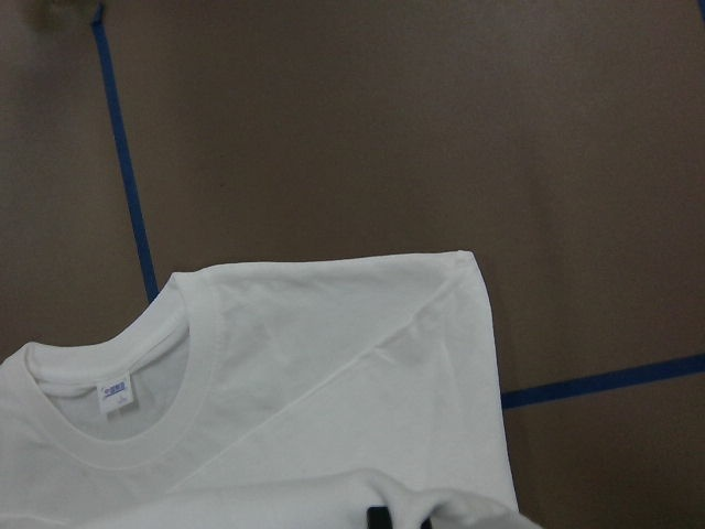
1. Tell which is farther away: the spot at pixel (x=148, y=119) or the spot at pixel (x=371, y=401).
Farther: the spot at pixel (x=148, y=119)
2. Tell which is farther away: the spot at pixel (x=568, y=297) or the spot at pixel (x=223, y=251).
Farther: the spot at pixel (x=223, y=251)
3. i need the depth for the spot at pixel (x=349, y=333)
I'd say 33.5 cm.
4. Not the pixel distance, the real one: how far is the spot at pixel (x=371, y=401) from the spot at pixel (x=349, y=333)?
Roughly 4.6 cm in a straight line.
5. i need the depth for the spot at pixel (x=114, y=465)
Maybe 37.5 cm.
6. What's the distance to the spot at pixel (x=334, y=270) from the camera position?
About 33.6 cm.
